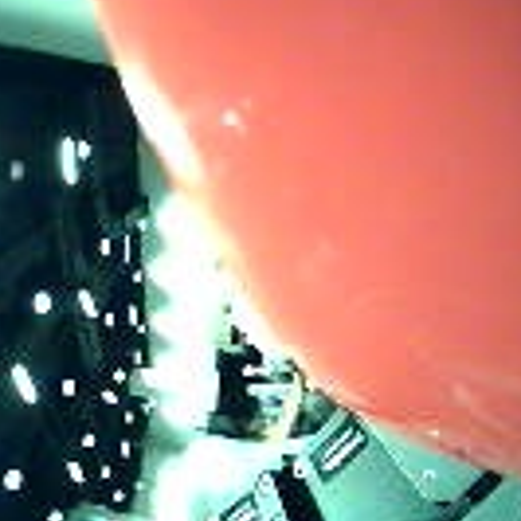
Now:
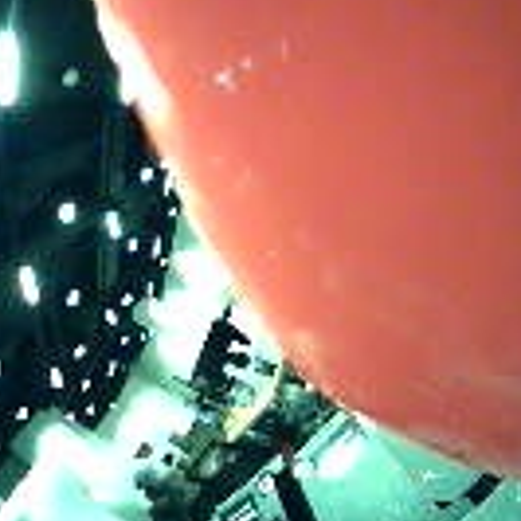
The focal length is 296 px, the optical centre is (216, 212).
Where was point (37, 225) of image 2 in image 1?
[16, 322]
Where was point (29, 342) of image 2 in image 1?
[39, 443]
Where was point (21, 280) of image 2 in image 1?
[15, 379]
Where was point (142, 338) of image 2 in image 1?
[146, 411]
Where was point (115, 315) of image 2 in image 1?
[113, 394]
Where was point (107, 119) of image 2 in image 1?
[58, 205]
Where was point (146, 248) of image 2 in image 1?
[123, 321]
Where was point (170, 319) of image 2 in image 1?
[167, 383]
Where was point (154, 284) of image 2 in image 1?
[140, 352]
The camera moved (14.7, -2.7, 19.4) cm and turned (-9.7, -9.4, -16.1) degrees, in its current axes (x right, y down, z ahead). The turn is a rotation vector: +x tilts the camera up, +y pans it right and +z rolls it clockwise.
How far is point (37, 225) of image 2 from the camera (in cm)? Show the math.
In image 1: (16, 322)
Lens distortion: too large to triangulate
Depth by eye: about 355.5 cm
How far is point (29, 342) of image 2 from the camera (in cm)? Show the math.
In image 1: (39, 443)
Lens distortion: too large to triangulate
Depth by eye: about 402.1 cm
